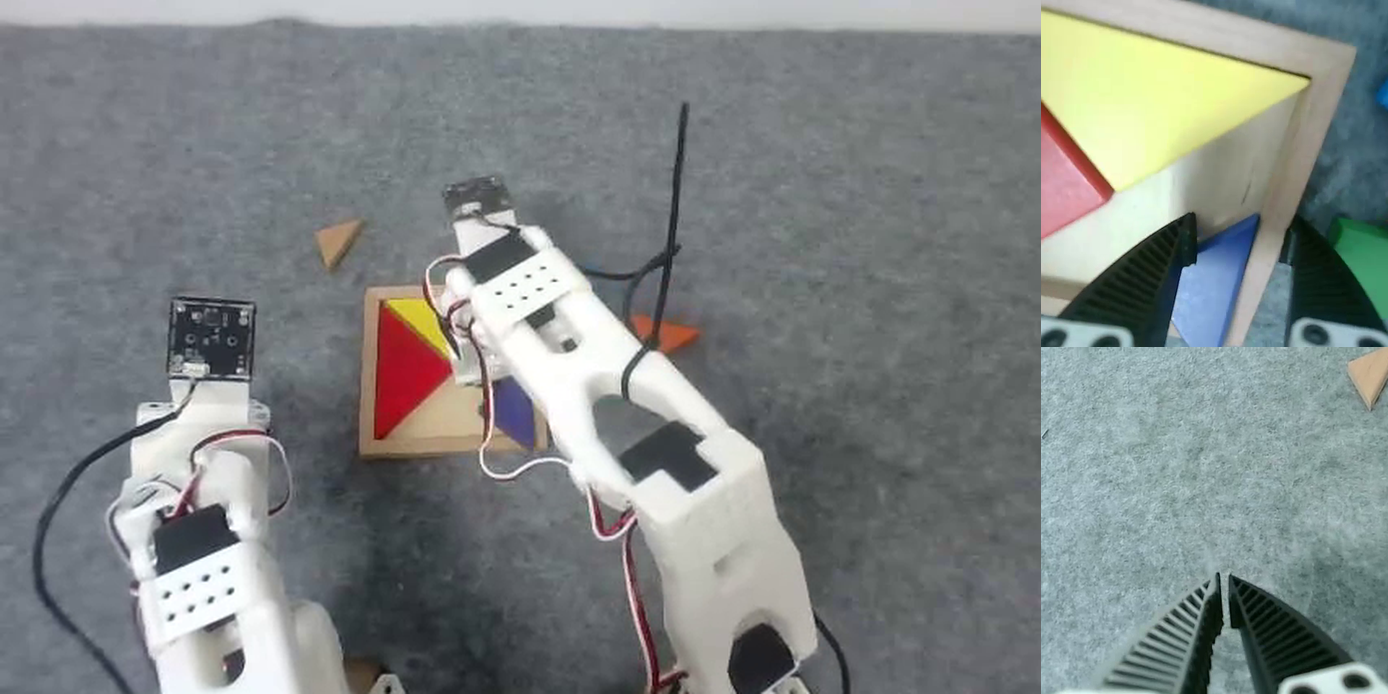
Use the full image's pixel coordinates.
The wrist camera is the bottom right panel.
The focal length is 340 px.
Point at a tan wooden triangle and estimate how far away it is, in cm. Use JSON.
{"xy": [1376, 370], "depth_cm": 19.8}
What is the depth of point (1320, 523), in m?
0.186
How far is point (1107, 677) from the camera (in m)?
0.080
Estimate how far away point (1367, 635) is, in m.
0.161
